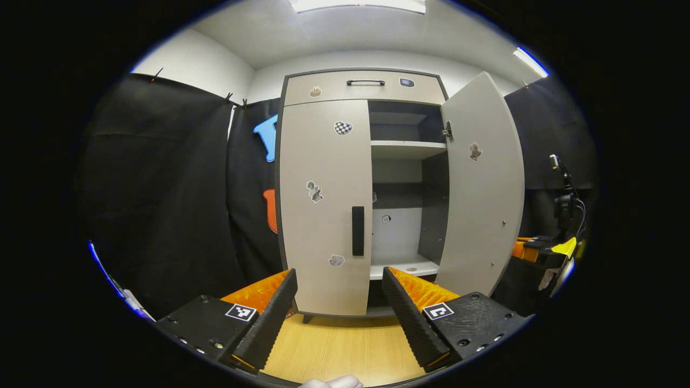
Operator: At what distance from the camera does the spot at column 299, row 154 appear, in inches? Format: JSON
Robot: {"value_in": 17.0}
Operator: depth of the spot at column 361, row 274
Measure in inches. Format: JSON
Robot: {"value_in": 17.9}
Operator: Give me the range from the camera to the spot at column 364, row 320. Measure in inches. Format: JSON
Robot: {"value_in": 21.5}
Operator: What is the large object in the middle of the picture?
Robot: It is a light-coloured cabinet with a dark frame.
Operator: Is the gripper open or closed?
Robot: It is open.
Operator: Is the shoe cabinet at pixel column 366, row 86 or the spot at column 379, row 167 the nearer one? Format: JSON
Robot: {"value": "shoe cabinet at pixel column 366, row 86"}
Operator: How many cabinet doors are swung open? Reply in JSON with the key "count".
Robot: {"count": 1}
